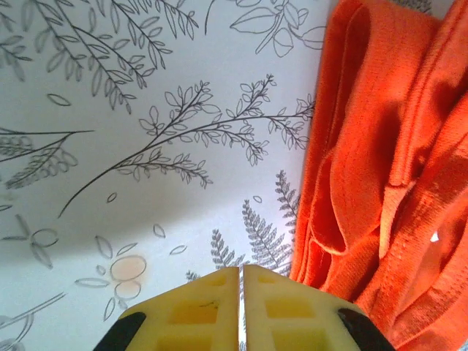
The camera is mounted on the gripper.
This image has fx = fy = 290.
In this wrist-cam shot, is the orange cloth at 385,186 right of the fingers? Yes
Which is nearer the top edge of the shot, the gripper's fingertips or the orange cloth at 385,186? The orange cloth at 385,186
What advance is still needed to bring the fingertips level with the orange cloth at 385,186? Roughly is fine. About 0.05 metres
